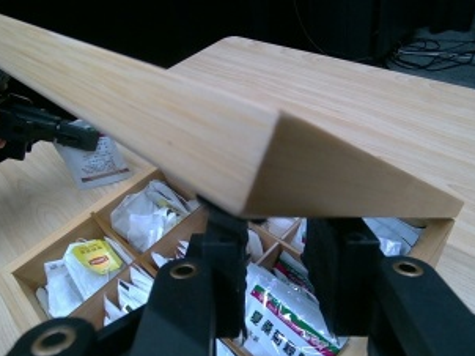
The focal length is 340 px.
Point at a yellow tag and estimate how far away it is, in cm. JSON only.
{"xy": [95, 254], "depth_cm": 25.7}
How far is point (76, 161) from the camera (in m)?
0.389
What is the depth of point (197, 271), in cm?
7.0
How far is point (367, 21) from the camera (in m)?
1.609
